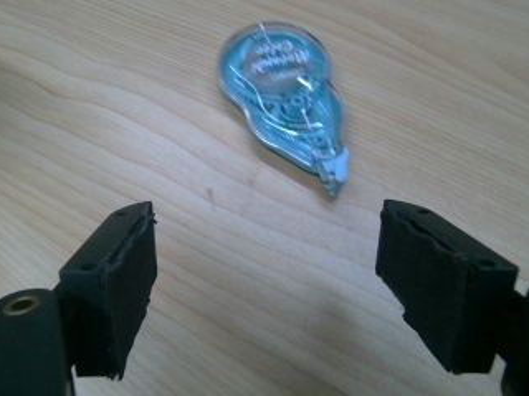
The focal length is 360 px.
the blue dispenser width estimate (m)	0.039
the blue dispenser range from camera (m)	0.152
